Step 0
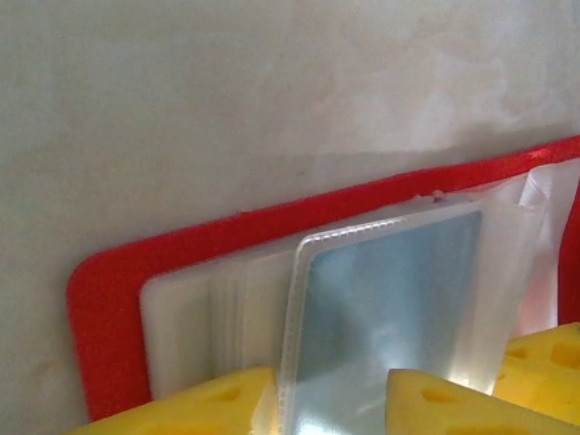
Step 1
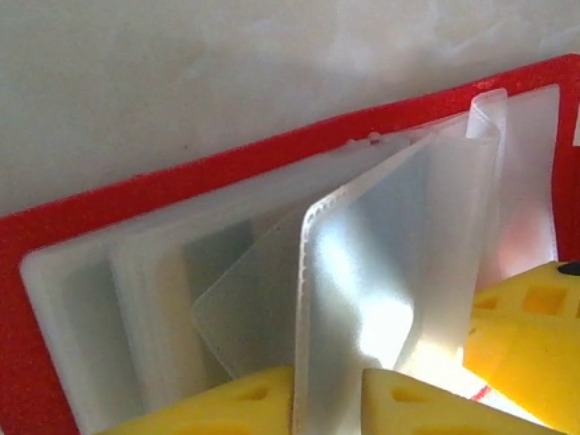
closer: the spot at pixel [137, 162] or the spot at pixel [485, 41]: the spot at pixel [137, 162]
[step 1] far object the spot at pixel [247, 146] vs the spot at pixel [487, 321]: the spot at pixel [487, 321]
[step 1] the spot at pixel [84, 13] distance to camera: 3 inches
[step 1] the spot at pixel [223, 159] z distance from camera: 4 inches
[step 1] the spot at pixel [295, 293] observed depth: 4 inches
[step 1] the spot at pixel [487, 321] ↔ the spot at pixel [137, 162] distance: 4 inches
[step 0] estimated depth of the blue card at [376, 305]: 4 inches
